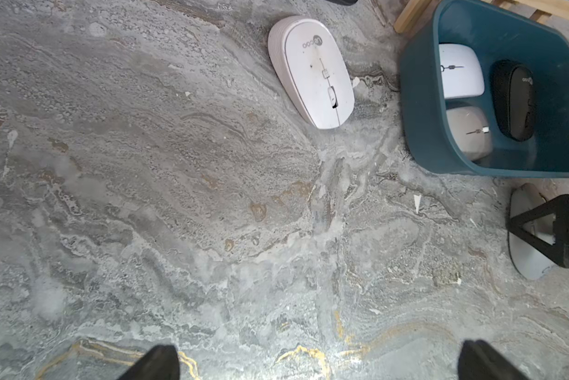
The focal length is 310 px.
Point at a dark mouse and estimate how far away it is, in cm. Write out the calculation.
Location: (513, 100)
Endpoints: (493, 102), (534, 98)
Apparent span = √((534 − 493)² + (102 − 98)²) = 41 px
Real span ≈ 5.2 cm
Depth = focal length × real span / apparent span = 310 × 5.2 / 41 = 39.3 cm
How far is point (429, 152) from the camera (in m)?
0.29
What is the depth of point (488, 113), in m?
0.38
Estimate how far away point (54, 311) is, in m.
0.19
